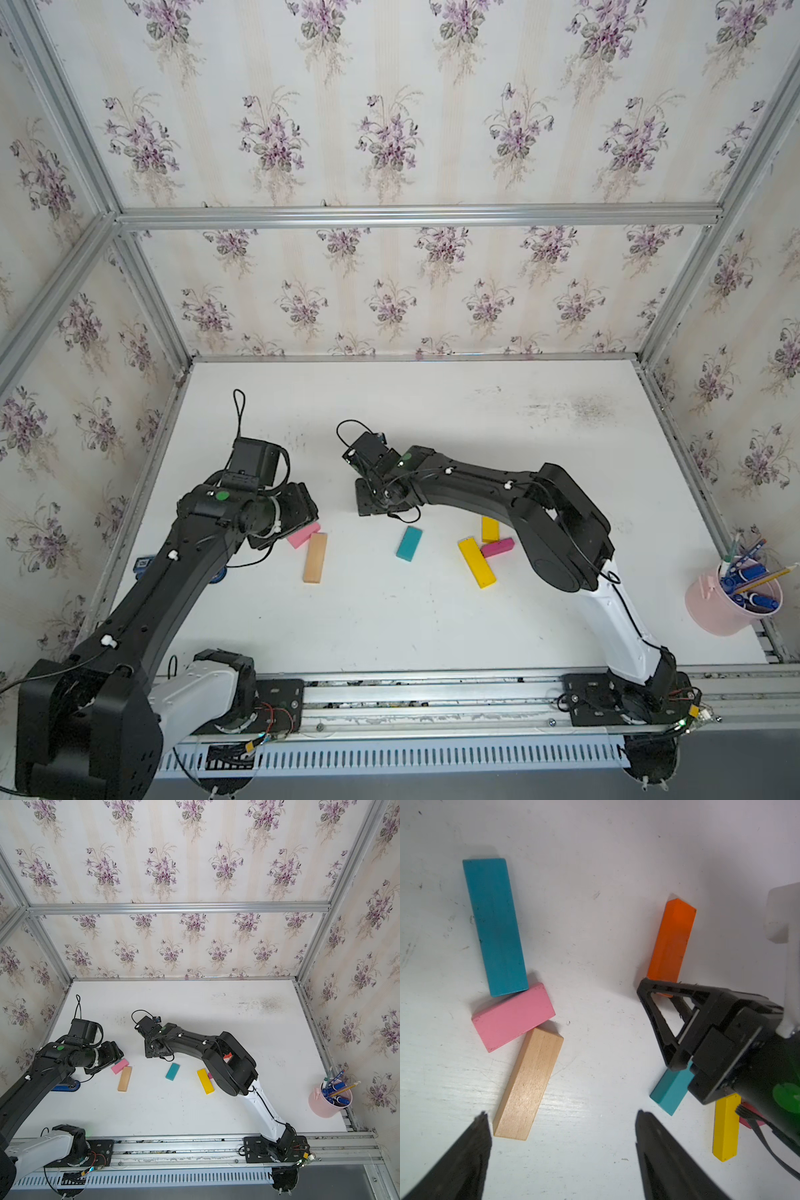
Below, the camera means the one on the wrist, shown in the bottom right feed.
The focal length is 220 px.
[INFO] the pink bar at 514,1016 left or right of hand: Left
[INFO] end effector lateral offset to the wood bar at 528,1084: 0.032 m left
[INFO] fingers to the pink bar at 514,1016 forward along the gripper's axis: 0.086 m
